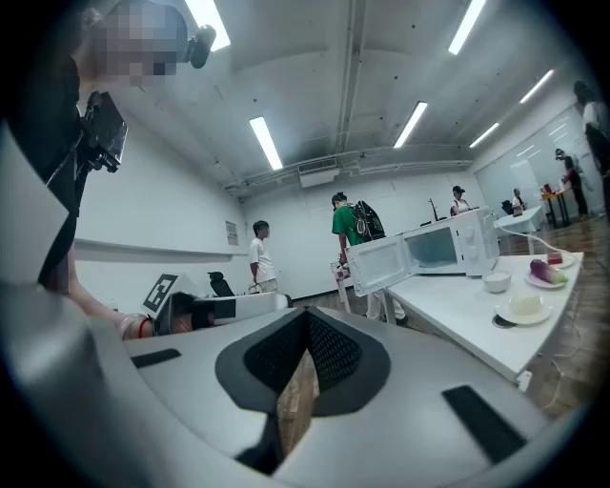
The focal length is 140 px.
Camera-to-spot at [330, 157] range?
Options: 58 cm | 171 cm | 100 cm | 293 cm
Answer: 293 cm
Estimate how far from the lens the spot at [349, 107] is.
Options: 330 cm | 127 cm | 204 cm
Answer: 204 cm
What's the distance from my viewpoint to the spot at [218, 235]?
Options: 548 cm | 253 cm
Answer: 253 cm
